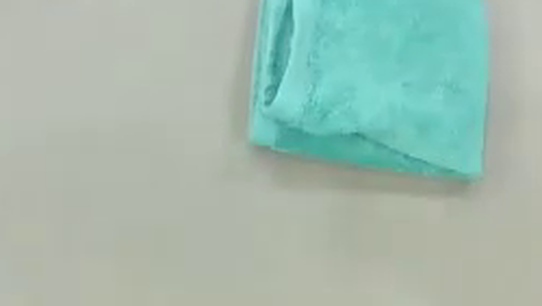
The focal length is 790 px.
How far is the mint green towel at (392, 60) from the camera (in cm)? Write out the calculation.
Physical span ~ 17.7 cm
Endpoints: (257, 44), (485, 71)
Apparent span = sqrt((485 - 257)**2 + (71 - 44)**2) = 230 px
Depth = focal length * physical span / apparent span = 790 * 17.7 / 230 = 60.8 cm
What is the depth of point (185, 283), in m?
0.554
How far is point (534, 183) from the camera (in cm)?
56.7
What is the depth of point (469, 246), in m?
0.554
